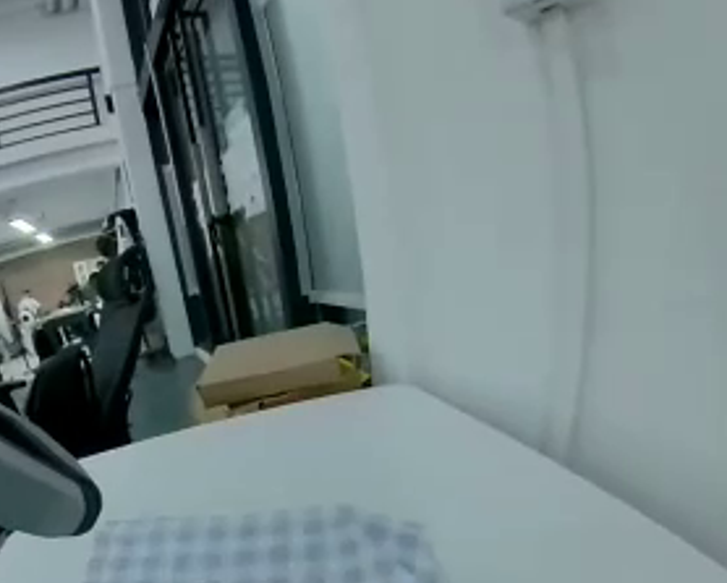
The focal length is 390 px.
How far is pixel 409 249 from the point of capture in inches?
25.07

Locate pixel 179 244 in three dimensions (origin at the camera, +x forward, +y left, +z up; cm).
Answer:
(363.3, 173.3, 52.5)

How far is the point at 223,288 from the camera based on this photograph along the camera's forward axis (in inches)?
96.65

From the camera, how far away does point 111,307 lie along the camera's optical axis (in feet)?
3.678

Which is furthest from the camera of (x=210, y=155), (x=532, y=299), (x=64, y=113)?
(x=64, y=113)

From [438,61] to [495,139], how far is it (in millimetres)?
138

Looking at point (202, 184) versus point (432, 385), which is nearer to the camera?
point (432, 385)

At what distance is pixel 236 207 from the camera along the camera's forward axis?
83.74 inches

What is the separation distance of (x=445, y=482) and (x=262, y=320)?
1.876m

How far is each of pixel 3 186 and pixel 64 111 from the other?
3.553ft

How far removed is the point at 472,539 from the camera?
301 mm

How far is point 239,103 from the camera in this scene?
1792 millimetres

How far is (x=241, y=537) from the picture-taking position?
29.6 centimetres

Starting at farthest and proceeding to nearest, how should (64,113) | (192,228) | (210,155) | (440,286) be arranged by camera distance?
(64,113) → (192,228) → (210,155) → (440,286)

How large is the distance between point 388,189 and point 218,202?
6.006 feet

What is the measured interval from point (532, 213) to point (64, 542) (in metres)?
0.620

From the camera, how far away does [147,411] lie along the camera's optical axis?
96.96 inches

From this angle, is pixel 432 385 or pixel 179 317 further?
pixel 179 317

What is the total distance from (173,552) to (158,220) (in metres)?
3.882

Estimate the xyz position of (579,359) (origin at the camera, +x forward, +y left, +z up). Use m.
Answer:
(0.436, -0.239, -0.063)

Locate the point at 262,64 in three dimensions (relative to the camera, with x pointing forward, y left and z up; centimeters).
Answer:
(154.9, 34.6, 93.0)

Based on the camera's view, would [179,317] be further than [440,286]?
Yes

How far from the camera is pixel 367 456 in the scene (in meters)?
0.447
